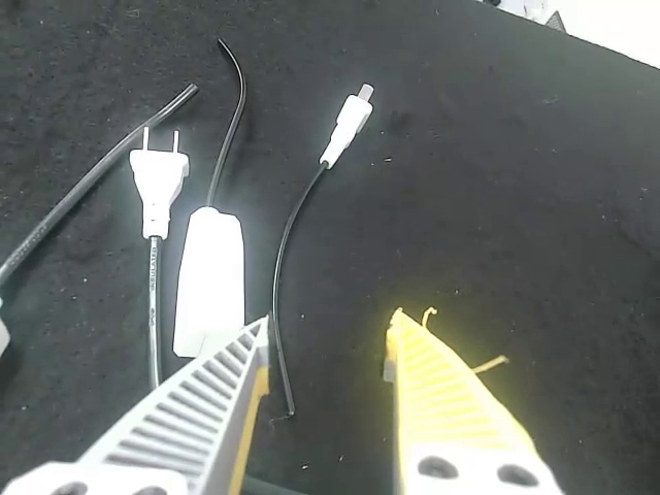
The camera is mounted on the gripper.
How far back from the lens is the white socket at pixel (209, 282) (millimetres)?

approx. 165 mm

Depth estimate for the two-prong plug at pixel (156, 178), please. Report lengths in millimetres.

approx. 199 mm

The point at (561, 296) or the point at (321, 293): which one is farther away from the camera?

the point at (561, 296)

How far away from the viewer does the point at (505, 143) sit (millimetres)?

approx. 300 mm

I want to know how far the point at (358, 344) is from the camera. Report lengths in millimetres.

approx. 200 mm

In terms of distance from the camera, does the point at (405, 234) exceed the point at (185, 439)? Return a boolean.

true

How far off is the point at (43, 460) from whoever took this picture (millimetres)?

approx. 149 mm

